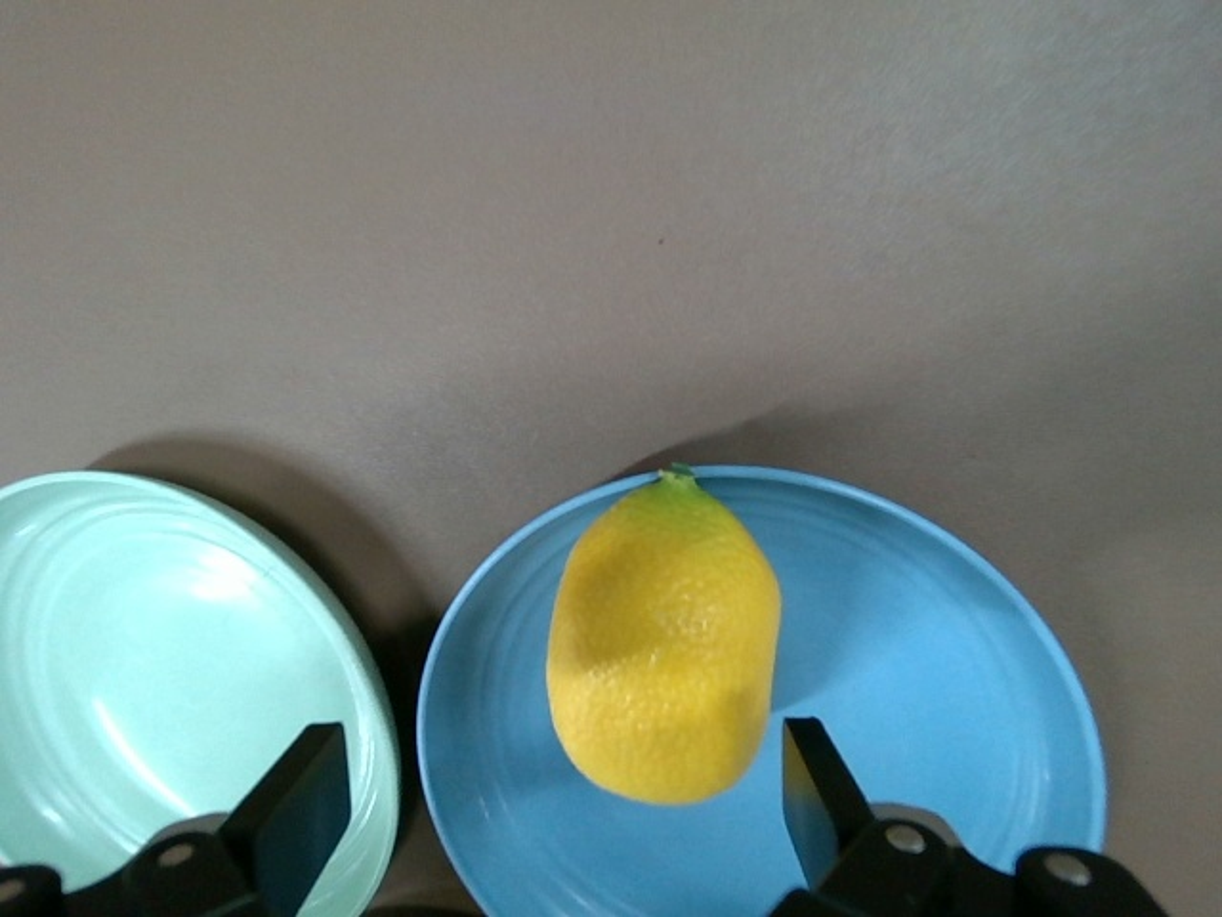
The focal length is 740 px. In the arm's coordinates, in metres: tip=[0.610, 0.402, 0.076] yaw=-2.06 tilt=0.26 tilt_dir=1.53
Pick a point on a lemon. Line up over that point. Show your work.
Lemon: pixel (669, 600)
Going straight down, the gripper lands at: (583, 698)
Gap right in the picture ≈ 0.019 m
Gap up in the picture ≈ 0.025 m
Picture right, in the arm's axes = (cos(yaw), sin(yaw)) = (cos(-2.06), sin(-2.06)) = (-0.470, -0.883)
Picture up, in the arm's axes = (-sin(yaw), cos(yaw)) = (0.883, -0.470)
Move = gap right × picture right + gap up × picture up = 0.019 × (-0.470, -0.883) + 0.025 × (0.883, -0.470) = (0.013, -0.029) m
Target = tip + move = (0.610, 0.402) + (0.013, -0.029) = (0.623, 0.373) m
Length of the move = √(0.013² + (-0.029)²) = 0.032 m
Lined up before the move (within 0.02 m)? 0.032 ≥ 0.02, so no
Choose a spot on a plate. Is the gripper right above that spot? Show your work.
Plate: pixel (940, 682)
Going straight down, the gripper lands at: (583, 698)
Gap right in the picture ≈ 0.090 m
Gap up in the picture ≈ -0.013 m (measured parallel to the ground, though from here the point appears above the landing spot)
Picture right, in the arm's axes = (cos(yaw), sin(yaw)) = (cos(-2.06), sin(-2.06)) = (-0.470, -0.883)
Picture up, in the arm's axes = (-sin(yaw), cos(yaw)) = (0.883, -0.470)
Move = gap right × picture right + gap up × picture up = 0.090 × (-0.470, -0.883) + (-0.013) × (0.883, -0.470) = (-0.054, -0.073) m
Target = tip + move = (0.610, 0.402) + (-0.054, -0.073) = (0.556, 0.329) m
Length of the move = √((-0.054)² + (-0.073)²) = 0.091 m
Lined up (within 0.02 m)? 0.091 ≥ 0.02, so no
